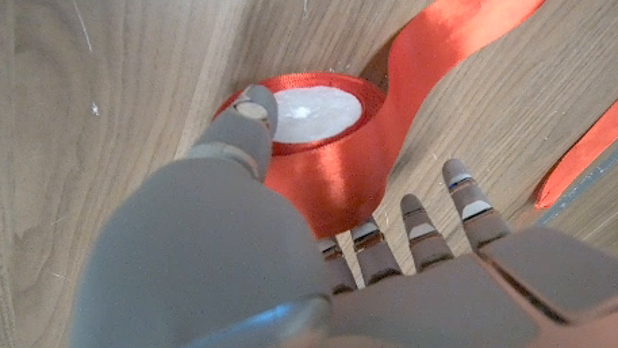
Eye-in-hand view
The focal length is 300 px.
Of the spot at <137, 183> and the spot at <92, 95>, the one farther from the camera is the spot at <137, 183>.
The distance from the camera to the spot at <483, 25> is 17.9 cm.
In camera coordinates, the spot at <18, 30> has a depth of 16.6 cm.
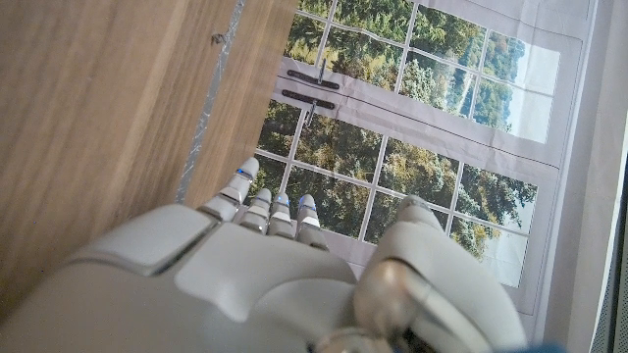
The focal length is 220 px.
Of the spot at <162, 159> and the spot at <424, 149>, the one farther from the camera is the spot at <424, 149>.
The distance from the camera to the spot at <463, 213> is 52.0 cm.
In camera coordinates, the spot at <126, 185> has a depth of 14.6 cm.
